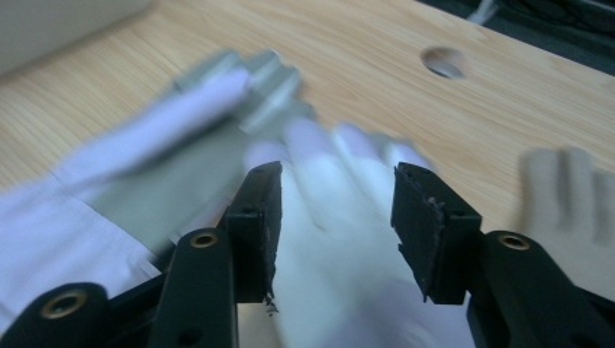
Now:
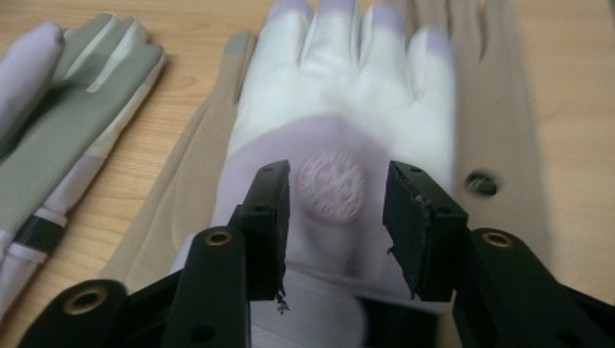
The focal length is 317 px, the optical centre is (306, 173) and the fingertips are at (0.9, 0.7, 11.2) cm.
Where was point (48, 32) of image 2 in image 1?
[240, 78]
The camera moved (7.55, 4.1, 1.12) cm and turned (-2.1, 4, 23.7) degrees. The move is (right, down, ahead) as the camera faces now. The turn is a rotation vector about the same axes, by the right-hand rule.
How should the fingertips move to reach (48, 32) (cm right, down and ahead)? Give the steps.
Match in image 1: (240, 78)
Lens distortion: small
Corrected for the turn = (240, 78) rotated by (2.1, -4, -23.7) degrees = (180, 104)
Shift in x = 180 − 48 = 132 px
Pixels from centre = 180 − 306 = -126 px
Depth = (focal length × move right − pixels from centre × move ahead) ÷ shift = (317 × 7.55 − (-126) × 1.12) ÷ 132 = (2393.35 − (-141.12)) ÷ 132 = 2534.47 ÷ 132 = 19.2 cm
Right of the camera ≈ -15.8 cm
Down from the camera ≈ -8.7 cm
From the fingertips = (right, down, depth) − fingertips = (-15.8, -8.7, 19.2) − (0.9, 0.7, 11.2) = (-16.7, -9.4, 8.0) cm
Between the fingers? no
